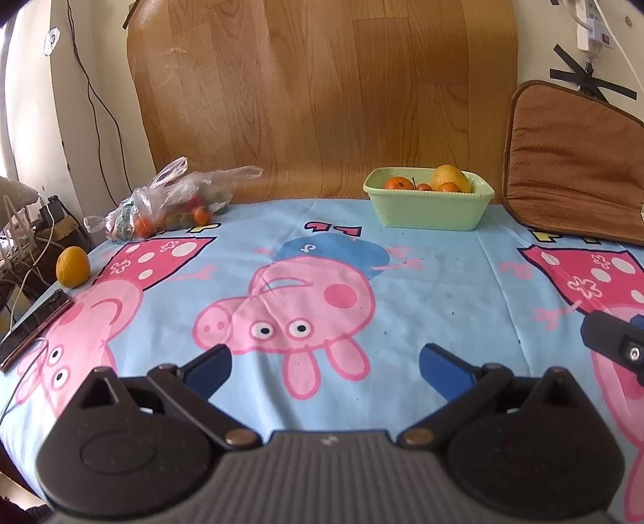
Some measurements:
camera-to-pale green bowl at 428,206 distance: 34.2 centimeters
nearest to cam (the brown cushion at 575,165|the Peppa Pig cloth at 442,290): the Peppa Pig cloth
range offset the wood-pattern sheet at 322,89 behind point 462,282: 17.1 centimeters
depth order point 513,386 vs the loose lemon at 72,267 - farther: the loose lemon at 72,267
